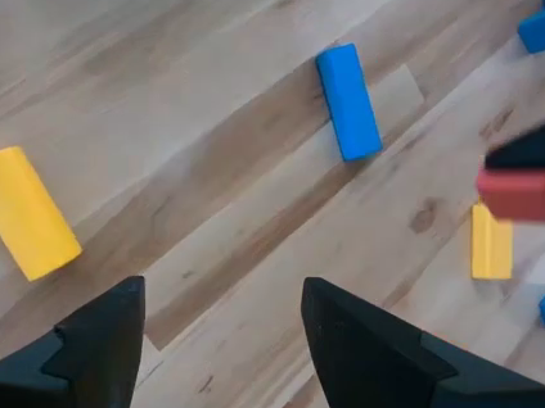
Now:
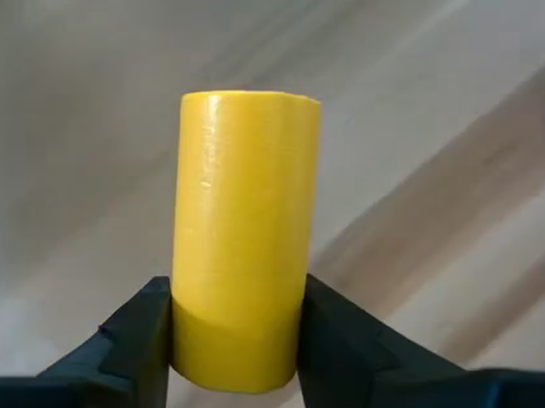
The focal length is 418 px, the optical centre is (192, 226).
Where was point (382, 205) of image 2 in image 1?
[192, 145]
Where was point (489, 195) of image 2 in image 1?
[266, 146]
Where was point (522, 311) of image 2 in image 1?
[292, 229]
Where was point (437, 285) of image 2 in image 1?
[232, 205]
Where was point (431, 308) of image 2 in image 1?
[228, 221]
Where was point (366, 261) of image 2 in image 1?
[181, 183]
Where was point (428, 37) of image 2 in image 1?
[223, 36]
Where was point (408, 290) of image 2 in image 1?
[211, 207]
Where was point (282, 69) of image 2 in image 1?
[120, 43]
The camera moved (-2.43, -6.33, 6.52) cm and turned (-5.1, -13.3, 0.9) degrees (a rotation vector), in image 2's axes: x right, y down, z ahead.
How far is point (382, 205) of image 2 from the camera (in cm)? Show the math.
Match in image 1: (192, 145)
Lens distortion: small
Corrected for the turn = (192, 145) rotated by (5.1, 13.3, -0.9) degrees = (290, 102)
Parallax in y = 102 - 205 = -103 px
Pixels from centre = 102 - 226 = -124 px
Depth = (focal length × move down - pixels from centre × move ahead) / parallax = (418 × (-6.33) - (-124) × 6.52) / (-103) = (-2645.94 - (-808.48)) / (-103) = -1837.46 / (-103) = 17.8 cm
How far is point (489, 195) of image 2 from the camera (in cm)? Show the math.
Match in image 1: (266, 146)
Lens distortion: small
Corrected for the turn = (266, 146) rotated by (5.1, 13.3, -0.9) degrees = (374, 97)
Parallax in x = 374 - 489 = -115 px
Pixels from centre = 374 - 192 = 182 px
Depth = (focal length × move right - pixels from centre × move ahead) / parallax = (418 × (-2.43) - 182 × 6.52) / (-115) = (-1015.74 - 1186.64) / (-115) = -2202.38 / (-115) = 19.2 cm
